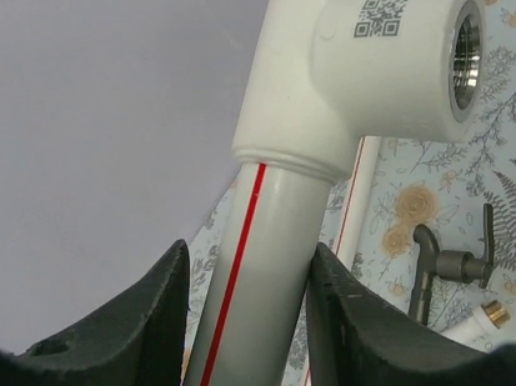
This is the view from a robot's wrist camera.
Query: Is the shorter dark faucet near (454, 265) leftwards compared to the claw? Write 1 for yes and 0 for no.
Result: 0
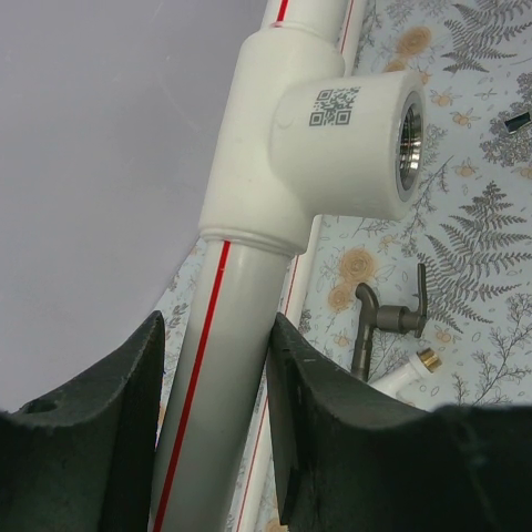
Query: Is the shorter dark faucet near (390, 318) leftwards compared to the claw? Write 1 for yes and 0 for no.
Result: 0
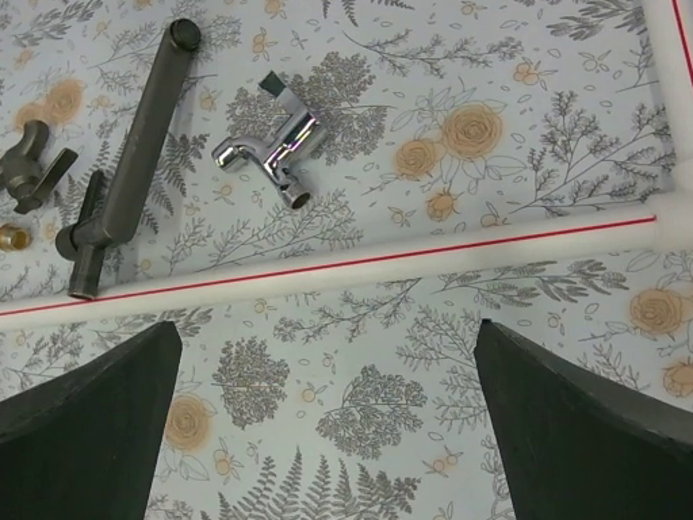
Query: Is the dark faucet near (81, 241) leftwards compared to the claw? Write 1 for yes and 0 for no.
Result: 1
